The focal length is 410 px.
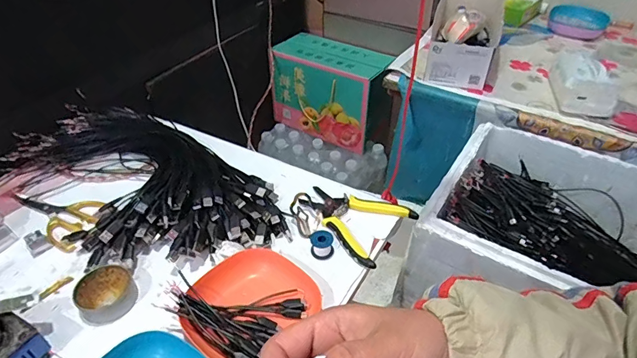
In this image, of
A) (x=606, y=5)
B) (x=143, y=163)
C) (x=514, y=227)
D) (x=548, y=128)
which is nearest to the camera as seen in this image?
(x=514, y=227)

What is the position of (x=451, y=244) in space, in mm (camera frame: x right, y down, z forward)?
(192, 94, 593)

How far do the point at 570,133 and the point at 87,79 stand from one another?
0.875 metres

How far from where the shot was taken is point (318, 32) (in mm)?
1235

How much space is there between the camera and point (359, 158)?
1.157 meters

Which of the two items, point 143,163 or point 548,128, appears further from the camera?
point 548,128

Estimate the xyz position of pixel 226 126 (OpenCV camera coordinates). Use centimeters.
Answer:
(-30.2, -17.3, 134.9)

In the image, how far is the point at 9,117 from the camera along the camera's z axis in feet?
2.182

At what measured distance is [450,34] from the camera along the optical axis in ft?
2.915

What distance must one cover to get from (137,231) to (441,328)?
1.358 ft

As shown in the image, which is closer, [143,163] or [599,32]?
[143,163]

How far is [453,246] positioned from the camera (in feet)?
1.949

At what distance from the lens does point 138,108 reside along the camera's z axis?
0.821 meters

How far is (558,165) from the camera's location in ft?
2.524

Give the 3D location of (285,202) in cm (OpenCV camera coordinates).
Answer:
(-5.0, 3.6, 62.7)

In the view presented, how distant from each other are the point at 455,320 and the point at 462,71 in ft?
2.153

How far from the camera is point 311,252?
53.9 centimetres

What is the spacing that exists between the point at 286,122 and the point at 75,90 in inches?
25.06

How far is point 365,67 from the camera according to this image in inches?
41.66

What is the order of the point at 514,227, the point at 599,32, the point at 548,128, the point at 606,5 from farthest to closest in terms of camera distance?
the point at 606,5
the point at 599,32
the point at 548,128
the point at 514,227

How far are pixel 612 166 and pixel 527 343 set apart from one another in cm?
62.0

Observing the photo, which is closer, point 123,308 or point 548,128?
point 123,308

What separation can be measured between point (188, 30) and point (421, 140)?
1.830ft
